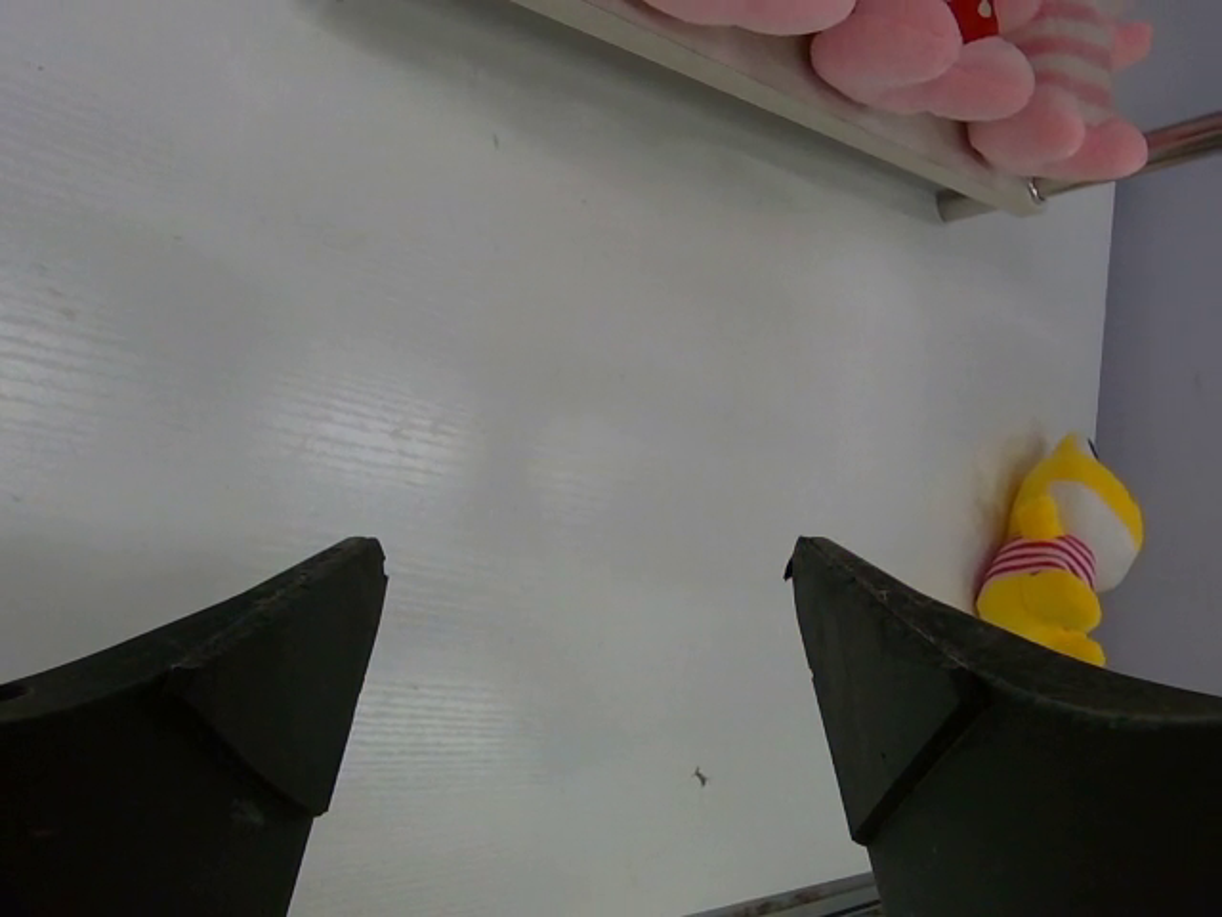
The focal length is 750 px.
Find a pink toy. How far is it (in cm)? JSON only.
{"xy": [1066, 134], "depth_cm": 38.4}
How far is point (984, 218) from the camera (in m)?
0.599
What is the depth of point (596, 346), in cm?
34.4
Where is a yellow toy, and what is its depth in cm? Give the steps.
Position in the image: (1075, 533)
Edges: (1009, 522), (1129, 566)
Size in the image = √((1129 − 1009)² + (566 − 522)²) = 128 px
Real size ≈ 9.6 cm
Depth = focal length × real size / size in the image = 750 × 9.6 / 128 = 56.2 cm
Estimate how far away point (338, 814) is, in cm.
26.8
